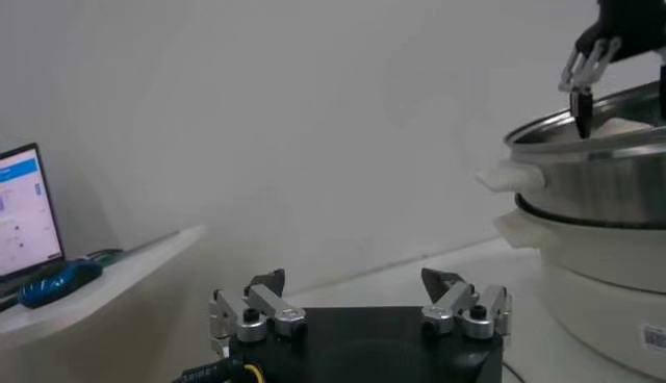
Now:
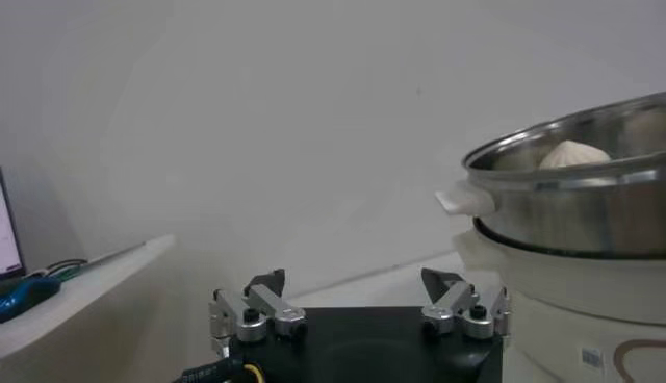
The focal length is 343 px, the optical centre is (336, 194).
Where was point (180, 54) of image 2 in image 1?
[210, 46]
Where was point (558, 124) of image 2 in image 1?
[605, 102]
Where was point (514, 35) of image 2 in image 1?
[550, 15]
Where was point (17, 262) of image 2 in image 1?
[57, 251]
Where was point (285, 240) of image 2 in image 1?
[314, 230]
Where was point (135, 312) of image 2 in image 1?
[167, 302]
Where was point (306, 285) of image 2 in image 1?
[335, 275]
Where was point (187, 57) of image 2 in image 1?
[217, 48]
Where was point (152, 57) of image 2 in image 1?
[183, 50]
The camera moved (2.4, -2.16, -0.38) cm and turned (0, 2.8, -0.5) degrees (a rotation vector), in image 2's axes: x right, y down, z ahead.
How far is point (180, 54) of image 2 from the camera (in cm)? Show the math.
Match in image 1: (210, 46)
Lens distortion: small
Without the rotation = (210, 46) rotated by (0, -2.8, 0.5) degrees = (192, 42)
Shift in x = 192 - 180 = 12 px
Pixels from centre = 192 - 336 = -144 px
Depth = (focal length * move right - pixels from centre * move ahead) / shift = (343 * 2.4 - (-144) * (-0.38)) / 12 = (823.2 - 54.72) / 12 = 768.48 / 12 = 64.0 cm
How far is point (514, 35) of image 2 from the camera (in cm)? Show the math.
Match in image 1: (550, 15)
Lens distortion: small
Without the rotation = (550, 15) rotated by (0, -2.8, 0.5) degrees = (529, 22)
Shift in x = 529 - 514 = 15 px
Pixels from centre = 529 - 336 = 193 px
Depth = (focal length * move right - pixels from centre * move ahead) / shift = (343 * 2.4 - 193 * (-0.38)) / 15 = (823.2 - (-73.34)) / 15 = 896.54 / 15 = 59.8 cm
